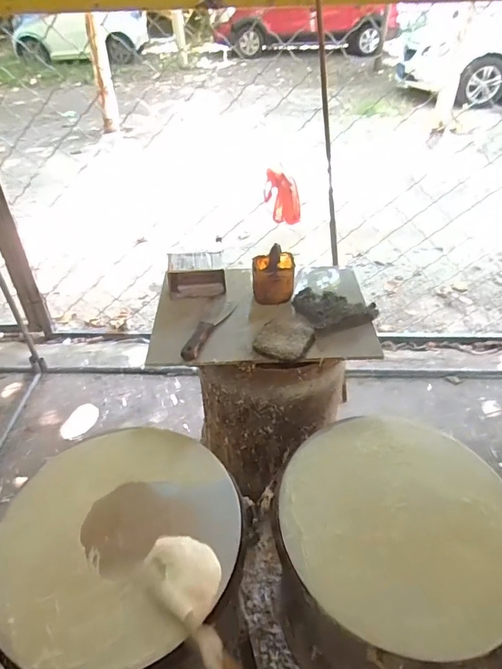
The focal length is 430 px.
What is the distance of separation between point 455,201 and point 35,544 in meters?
2.10

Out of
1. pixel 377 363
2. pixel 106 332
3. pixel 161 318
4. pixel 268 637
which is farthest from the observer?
pixel 106 332

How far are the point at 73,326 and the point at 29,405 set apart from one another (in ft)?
2.11

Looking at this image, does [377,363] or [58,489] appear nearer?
[58,489]

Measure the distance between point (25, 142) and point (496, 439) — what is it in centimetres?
256.3

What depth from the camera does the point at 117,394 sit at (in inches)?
77.88

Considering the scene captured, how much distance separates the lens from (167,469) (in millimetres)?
765

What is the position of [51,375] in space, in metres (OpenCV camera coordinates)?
(-0.966, 0.197, 2.057)

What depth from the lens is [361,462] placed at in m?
0.78

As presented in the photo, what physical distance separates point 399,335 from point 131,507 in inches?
80.77

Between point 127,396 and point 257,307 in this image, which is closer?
point 257,307

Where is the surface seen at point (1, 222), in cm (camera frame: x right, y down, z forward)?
(-122.1, -54.9, 208.7)

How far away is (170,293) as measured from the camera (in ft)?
3.33

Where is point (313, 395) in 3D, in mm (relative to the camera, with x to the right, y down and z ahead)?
(138, 134, 942)

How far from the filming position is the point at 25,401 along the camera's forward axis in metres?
2.01

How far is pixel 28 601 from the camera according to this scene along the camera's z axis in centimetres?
60.6

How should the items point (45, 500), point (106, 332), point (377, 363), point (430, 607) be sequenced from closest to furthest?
point (430, 607), point (45, 500), point (377, 363), point (106, 332)

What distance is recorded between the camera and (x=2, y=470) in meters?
1.69

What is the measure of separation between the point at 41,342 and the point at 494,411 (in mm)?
2382

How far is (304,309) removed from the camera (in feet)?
3.11

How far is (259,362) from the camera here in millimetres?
863

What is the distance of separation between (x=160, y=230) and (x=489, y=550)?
243.9 centimetres

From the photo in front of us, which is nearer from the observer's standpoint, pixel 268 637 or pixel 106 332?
pixel 268 637
